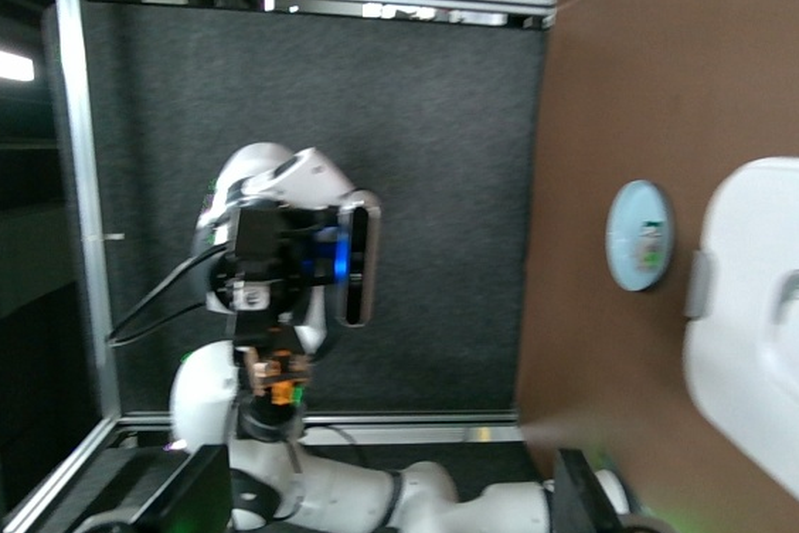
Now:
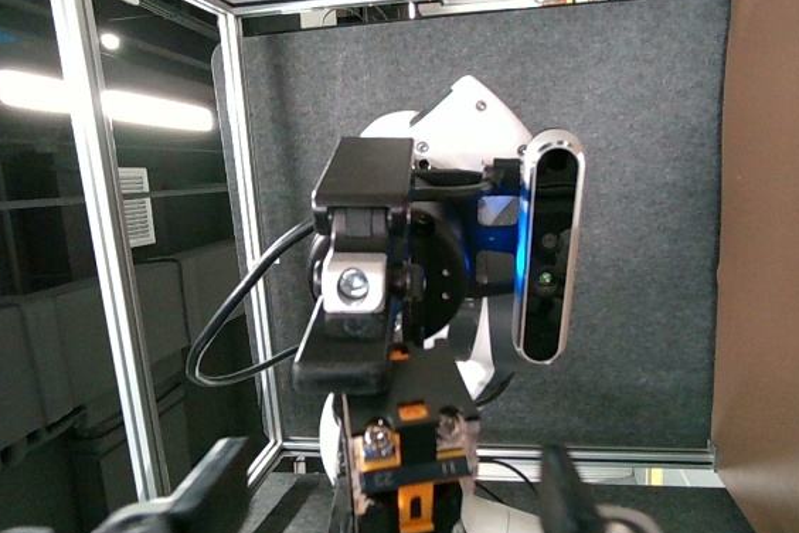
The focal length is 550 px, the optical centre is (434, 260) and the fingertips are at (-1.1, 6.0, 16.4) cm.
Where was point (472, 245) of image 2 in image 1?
[312, 255]
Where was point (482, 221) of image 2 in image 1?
[319, 240]
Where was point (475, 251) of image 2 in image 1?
[314, 258]
